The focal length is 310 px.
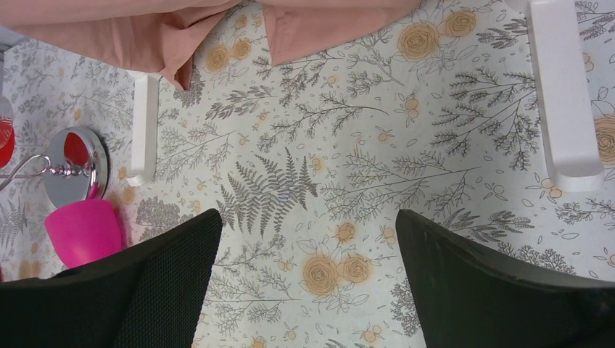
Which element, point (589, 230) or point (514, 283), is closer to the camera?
point (514, 283)

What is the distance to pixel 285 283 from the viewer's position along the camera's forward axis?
35.8 centimetres

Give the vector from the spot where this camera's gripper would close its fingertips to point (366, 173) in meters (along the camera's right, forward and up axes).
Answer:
(0.059, 0.179, 0.022)

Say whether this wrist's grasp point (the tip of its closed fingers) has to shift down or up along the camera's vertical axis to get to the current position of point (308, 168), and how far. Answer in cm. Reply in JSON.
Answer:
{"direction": "up", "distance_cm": 2.9}

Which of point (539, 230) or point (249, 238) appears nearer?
point (539, 230)

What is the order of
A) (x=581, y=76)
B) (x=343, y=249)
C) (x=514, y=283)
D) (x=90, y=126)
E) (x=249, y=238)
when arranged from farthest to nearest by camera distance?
(x=90, y=126) > (x=249, y=238) > (x=343, y=249) > (x=581, y=76) > (x=514, y=283)

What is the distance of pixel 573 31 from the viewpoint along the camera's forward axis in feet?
0.810

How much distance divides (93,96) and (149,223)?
0.265 meters

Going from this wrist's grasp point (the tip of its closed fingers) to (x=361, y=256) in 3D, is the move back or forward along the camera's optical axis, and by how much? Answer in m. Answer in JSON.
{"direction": "forward", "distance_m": 0.175}

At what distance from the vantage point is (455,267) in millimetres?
91

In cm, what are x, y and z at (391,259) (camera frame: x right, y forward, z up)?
(8.1, 31.1, -8.1)

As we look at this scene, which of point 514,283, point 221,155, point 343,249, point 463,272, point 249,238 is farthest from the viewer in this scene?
point 221,155

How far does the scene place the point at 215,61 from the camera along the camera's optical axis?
1.404 feet

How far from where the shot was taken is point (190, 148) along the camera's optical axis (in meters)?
0.435

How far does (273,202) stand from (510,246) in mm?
243

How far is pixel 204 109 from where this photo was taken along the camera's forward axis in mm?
429

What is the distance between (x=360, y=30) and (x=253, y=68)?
5.71 inches

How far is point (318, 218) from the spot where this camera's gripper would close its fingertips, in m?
0.200

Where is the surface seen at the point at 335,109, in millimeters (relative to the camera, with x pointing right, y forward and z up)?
(27, 348, 76)

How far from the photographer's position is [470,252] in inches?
3.61

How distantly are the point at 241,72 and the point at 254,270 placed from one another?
0.252 m

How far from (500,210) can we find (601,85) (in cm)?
12.7

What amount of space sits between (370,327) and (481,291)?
0.268 metres

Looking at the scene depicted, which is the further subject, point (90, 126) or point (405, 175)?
point (90, 126)

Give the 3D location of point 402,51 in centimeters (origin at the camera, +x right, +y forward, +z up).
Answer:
(9.4, 32.2, 13.0)

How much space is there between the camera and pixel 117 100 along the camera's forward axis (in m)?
0.510

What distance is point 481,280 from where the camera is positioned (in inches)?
3.04
